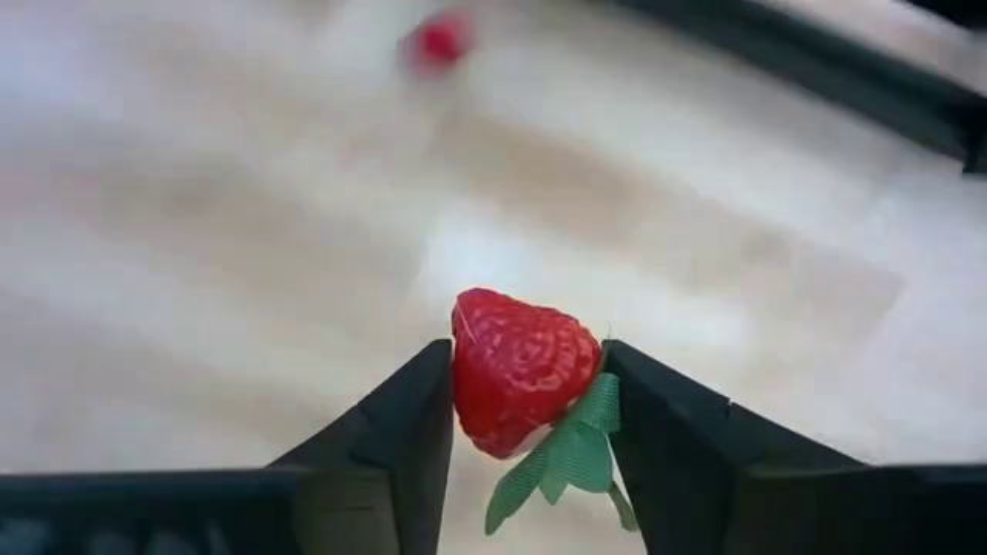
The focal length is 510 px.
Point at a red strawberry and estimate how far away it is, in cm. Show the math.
Position in the image: (526, 359)
Edge pixels: (491, 454), (535, 308)
Size in the image = √((535 − 491)² + (454 − 308)²) = 152 px
Actual size ≈ 2.9 cm
Distance from the camera = focal length × actual size ÷ size in the image = 510 × 2.9 ÷ 152 = 9.7 cm
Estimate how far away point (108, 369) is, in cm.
25.2
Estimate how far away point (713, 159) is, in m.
0.21
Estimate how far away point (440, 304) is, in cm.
23.6
